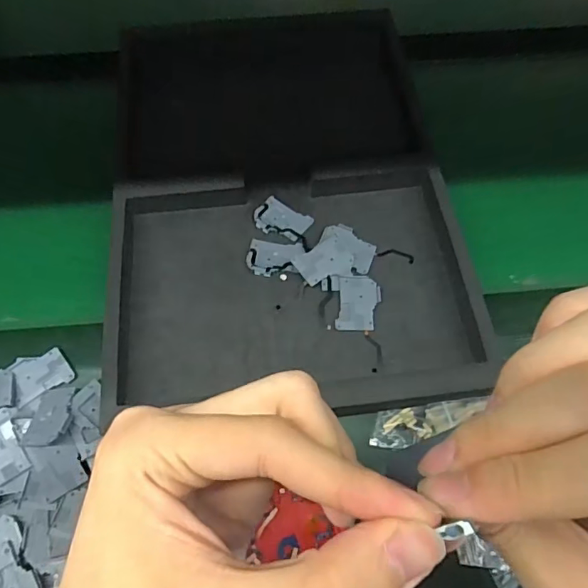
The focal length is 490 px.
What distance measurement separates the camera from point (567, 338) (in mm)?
127

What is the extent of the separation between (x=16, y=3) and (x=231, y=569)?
0.938 metres

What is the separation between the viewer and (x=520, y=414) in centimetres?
12.3

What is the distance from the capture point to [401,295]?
0.416 metres

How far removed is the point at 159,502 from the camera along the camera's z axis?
0.130 meters

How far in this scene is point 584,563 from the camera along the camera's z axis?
0.134 meters

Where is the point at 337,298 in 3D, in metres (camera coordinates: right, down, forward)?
(0.037, 0.004, 0.415)

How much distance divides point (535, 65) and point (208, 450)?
0.768 meters

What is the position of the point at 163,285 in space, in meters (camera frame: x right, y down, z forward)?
(-0.112, -0.008, 0.420)

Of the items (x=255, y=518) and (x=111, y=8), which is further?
(x=111, y=8)

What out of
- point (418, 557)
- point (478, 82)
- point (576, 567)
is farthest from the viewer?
point (478, 82)

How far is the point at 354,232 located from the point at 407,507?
13.79 inches

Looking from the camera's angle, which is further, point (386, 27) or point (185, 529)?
point (386, 27)

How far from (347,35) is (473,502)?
54.0 cm

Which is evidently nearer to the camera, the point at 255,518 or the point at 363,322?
the point at 255,518

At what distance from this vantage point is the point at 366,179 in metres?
0.473

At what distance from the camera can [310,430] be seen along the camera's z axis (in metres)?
0.142

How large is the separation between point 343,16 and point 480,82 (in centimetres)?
28.1

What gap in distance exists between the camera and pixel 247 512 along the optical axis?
0.175 metres

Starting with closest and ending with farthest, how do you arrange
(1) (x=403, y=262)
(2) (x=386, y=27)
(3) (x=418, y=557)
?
(3) (x=418, y=557), (1) (x=403, y=262), (2) (x=386, y=27)

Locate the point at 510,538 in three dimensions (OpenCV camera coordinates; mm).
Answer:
(59, 67, 133)

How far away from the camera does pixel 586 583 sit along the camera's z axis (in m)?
0.133

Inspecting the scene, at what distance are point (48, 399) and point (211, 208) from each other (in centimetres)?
21.3
